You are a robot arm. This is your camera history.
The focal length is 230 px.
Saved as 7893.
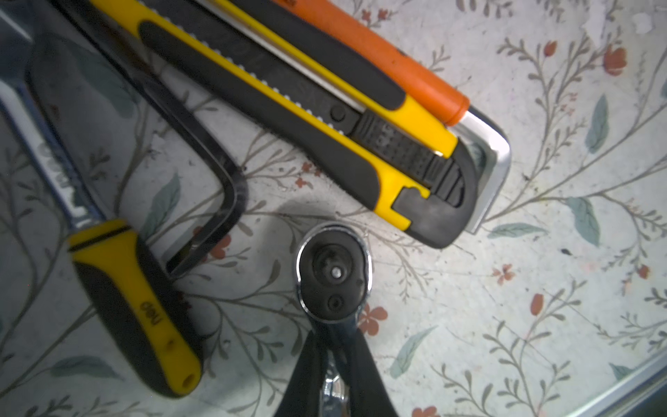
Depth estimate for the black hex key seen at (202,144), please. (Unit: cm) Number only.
8.2

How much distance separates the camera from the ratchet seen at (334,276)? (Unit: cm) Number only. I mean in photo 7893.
7.7

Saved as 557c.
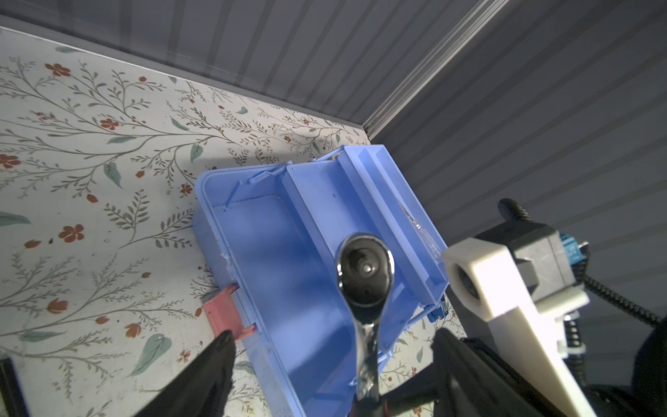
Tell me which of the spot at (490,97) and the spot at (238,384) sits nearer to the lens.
spot at (238,384)

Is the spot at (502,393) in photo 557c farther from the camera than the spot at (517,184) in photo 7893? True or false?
false

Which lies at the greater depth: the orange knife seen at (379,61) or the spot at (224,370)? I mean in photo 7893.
spot at (224,370)

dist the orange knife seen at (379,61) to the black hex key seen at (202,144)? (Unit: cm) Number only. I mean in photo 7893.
6.8

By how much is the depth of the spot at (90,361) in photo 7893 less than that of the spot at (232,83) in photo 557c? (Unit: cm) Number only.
37.1

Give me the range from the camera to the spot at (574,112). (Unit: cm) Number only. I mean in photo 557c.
45.0

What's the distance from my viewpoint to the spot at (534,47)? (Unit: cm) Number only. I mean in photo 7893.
9.8

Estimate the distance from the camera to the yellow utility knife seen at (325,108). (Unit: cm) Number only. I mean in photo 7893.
8.1

